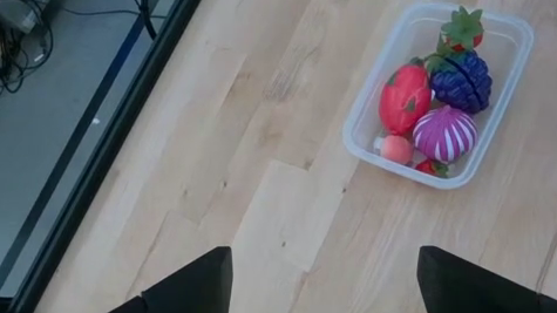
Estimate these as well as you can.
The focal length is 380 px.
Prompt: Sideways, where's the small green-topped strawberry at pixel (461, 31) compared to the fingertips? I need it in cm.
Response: 13.8 cm right, roughly.

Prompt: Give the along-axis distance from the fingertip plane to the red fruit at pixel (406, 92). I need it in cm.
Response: 26.8 cm along the approach axis.

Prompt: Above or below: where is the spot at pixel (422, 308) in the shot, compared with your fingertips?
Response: In the shot, the spot at pixel (422, 308) is below the fingertips.

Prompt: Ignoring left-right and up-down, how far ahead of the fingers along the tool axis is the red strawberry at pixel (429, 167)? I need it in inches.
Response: Close to 9.6 in.

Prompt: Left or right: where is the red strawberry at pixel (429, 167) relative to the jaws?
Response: The answer is right.

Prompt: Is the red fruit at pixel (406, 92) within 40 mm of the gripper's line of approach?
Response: no

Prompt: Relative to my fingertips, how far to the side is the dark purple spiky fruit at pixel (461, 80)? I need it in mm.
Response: Something like 136 mm right.

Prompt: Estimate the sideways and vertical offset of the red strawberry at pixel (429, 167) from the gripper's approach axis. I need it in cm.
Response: Move the gripper 11.4 cm right and 3.5 cm down.

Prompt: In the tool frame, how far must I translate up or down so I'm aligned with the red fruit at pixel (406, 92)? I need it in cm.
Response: For the arm to point straight at the red fruit at pixel (406, 92), its up/down shift in the end effector's frame is 3.0 cm up.

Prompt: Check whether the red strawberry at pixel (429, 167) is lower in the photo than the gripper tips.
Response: No.

